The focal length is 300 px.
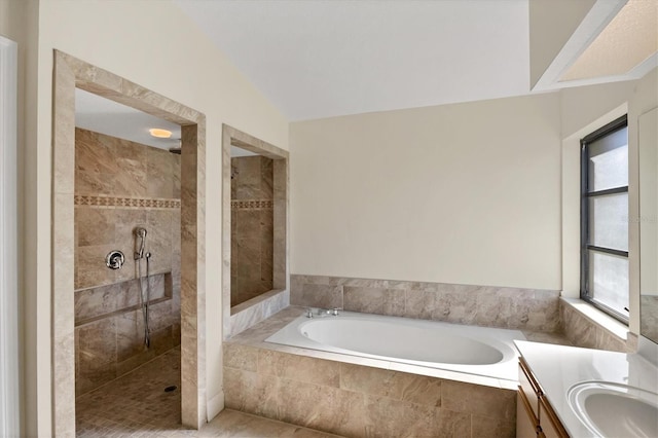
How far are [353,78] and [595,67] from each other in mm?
1631

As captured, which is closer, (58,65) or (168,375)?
(58,65)

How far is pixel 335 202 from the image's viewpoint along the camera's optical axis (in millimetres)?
3180

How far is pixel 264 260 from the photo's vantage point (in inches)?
143

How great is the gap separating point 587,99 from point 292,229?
2.68 metres

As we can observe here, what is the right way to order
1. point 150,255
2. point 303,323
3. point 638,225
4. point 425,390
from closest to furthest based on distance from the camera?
point 638,225, point 425,390, point 303,323, point 150,255

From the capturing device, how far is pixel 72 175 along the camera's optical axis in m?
1.40

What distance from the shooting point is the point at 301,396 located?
7.19ft

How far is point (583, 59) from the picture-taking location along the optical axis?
4.35 ft

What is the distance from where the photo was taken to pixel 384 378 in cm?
200

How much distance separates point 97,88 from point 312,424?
8.09 ft

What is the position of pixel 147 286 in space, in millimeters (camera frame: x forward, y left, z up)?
(3375, 2014, -748)

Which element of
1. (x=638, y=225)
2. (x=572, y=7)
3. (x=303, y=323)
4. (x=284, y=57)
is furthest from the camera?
(x=303, y=323)

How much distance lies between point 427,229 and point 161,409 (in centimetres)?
268

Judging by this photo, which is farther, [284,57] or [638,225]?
[284,57]

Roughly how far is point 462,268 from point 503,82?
5.24 feet

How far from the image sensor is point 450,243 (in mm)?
2797

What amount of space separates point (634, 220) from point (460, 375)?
1259 mm

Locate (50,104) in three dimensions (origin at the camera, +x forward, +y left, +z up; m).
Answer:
(1.33, 1.21, 0.50)

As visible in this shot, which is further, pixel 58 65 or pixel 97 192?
pixel 97 192

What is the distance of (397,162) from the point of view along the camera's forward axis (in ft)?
9.69

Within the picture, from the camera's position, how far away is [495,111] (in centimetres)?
266

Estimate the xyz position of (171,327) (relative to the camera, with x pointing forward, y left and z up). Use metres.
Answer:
(3.57, 1.85, -1.27)
